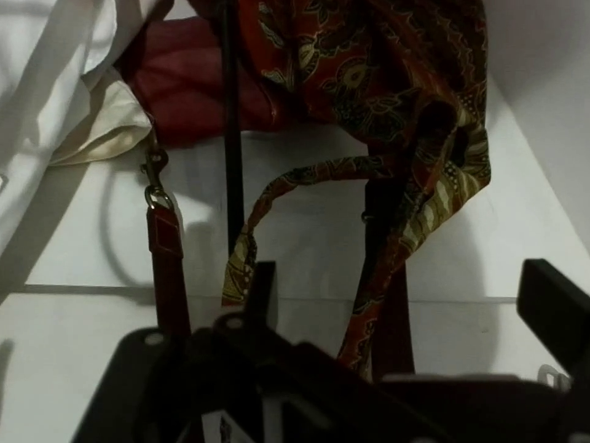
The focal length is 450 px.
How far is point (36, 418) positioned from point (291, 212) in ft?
0.731

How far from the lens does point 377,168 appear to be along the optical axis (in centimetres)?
30.6

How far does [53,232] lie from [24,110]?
101mm

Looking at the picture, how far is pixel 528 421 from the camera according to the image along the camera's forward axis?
0.083 metres

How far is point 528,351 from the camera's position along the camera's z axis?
0.350m

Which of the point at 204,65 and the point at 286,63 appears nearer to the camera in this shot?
the point at 286,63

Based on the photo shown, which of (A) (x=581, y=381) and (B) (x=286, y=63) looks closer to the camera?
(A) (x=581, y=381)

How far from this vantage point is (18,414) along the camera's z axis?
238 millimetres

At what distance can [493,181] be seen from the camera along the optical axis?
1.589 ft

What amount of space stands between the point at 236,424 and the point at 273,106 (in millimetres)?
296

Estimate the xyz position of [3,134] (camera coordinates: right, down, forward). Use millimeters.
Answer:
(-136, -41, 217)

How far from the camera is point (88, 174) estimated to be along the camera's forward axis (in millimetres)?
343

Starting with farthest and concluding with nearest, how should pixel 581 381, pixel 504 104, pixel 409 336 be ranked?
1. pixel 504 104
2. pixel 409 336
3. pixel 581 381

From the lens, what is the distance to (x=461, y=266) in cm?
39.3

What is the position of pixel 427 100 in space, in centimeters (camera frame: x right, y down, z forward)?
(8.2, -7.5, 27.7)

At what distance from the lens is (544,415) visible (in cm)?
8.4

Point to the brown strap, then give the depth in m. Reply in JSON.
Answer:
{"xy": [394, 328], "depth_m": 0.285}

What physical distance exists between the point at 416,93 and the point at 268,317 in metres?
0.214
